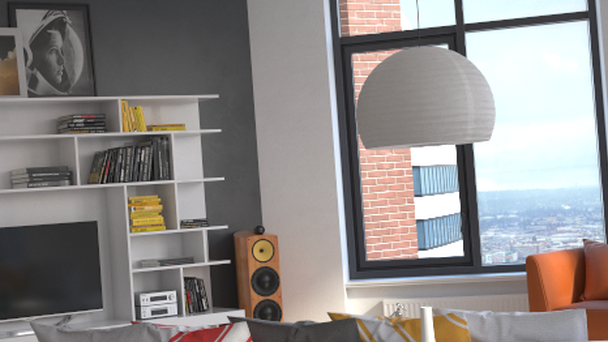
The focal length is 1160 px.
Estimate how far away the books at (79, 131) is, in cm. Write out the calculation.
Edges: (58, 131), (106, 130)
Physical size ~ 32.9 cm
Size in the image = sqrt((106 - 58)**2 + (131 - 130)**2) = 48 px
Distance = focal length * physical size / size in the image = 1160 * 32.9 / 48 = 795.1 cm
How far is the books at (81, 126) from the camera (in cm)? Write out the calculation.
Edges: (57, 127), (106, 127)
Physical size ~ 34.3 cm
Size in the image = 106 - 57 = 49 px
Distance = focal length * physical size / size in the image = 1160 * 34.3 / 49 = 812.0 cm
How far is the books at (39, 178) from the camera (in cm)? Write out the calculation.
Edges: (10, 179), (74, 176)
Physical size ~ 43.5 cm
Size in the image = sqrt((74 - 10)**2 + (179 - 176)**2) = 64 px
Distance = focal length * physical size / size in the image = 1160 * 43.5 / 64 = 788.4 cm
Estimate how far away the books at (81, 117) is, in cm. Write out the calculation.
Edges: (58, 117), (105, 118)
Physical size ~ 32.9 cm
Size in the image = sqrt((105 - 58)**2 + (118 - 117)**2) = 47 px
Distance = focal length * physical size / size in the image = 1160 * 32.9 / 47 = 812.0 cm
